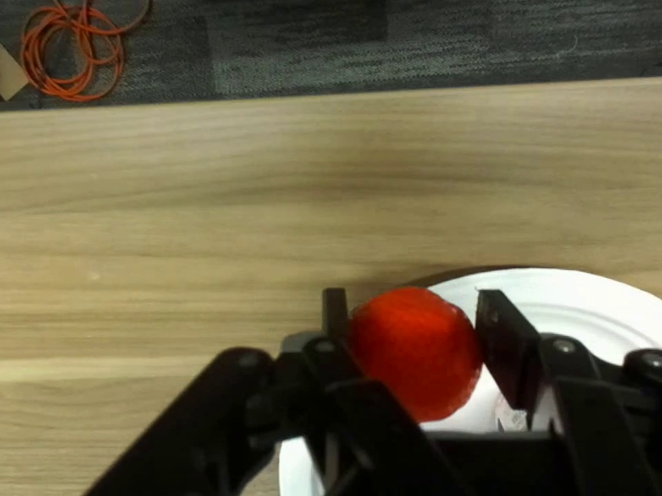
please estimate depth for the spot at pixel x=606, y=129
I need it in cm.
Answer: About 21.1 centimeters
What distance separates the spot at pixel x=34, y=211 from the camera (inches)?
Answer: About 8.9 inches
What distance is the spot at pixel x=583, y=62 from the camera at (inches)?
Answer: About 47.2 inches
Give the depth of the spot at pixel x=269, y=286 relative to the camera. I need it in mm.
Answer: About 235 millimeters
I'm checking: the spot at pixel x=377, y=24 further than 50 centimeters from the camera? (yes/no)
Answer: Yes
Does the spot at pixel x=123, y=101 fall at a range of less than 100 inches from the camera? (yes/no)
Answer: Yes
